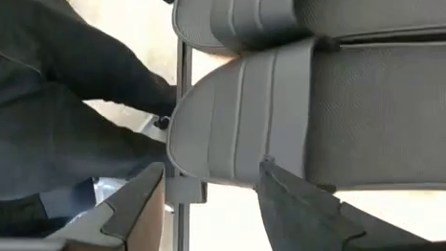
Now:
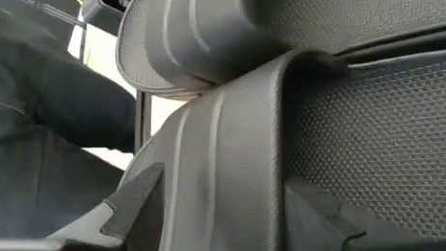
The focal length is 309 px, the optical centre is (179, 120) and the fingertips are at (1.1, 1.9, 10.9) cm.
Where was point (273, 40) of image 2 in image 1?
[303, 27]
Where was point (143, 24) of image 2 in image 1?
out of view
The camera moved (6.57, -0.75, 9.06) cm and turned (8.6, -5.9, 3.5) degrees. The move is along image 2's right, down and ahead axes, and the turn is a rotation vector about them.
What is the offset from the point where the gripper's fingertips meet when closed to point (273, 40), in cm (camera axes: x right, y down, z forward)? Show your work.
Match in image 1: (303, 27)
Lens distortion: small
Corrected for the turn = (303, 27) rotated by (-8.6, 5.9, -3.5) degrees = (332, 64)
Shift in x = 332 - 273 = 59 px
Pixels from centre = 332 - 179 = 153 px
Depth = (focal length × move right - pixels from centre × move ahead) / shift = (309 × 6.57 - 153 × 9.06) / 59 = (2030.13 - 1386.18) / 59 = 643.95 / 59 = 10.9 cm
Right of the camera = (x - centre x) × depth / focal length = (273 - 179) × 10.9 / 309 = 3.3 cm
Down from the camera = (y - centre y) × depth / focal length = (40 - 120) × 10.9 / 309 = -2.8 cm
From the fingertips = (right, down, depth) - fingertips = (3.3, -2.8, 10.9) - (1.1, 1.9, 10.9) = (2.2, -4.7, 0.0) cm
Between the fingers? no
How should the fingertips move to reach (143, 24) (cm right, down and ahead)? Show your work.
Match in image 1: out of view, so can't triangulate
Depth by eye ≈ 20.2 cm
Right of the camera = (x - centre x) × depth / focal length = (143 - 179) × 20.2 / 309 = -2.4 cm
Down from the camera = (y - centre y) × depth / focal length = (24 - 120) × 20.2 / 309 = -6.3 cm
From the fingertips = (right, down, depth) - fingertips = (-2.4, -6.3, 20.2) - (1.1, 1.9, 10.9) = (-3.5, -8.2, 9.3) cm
Between the fingers? no
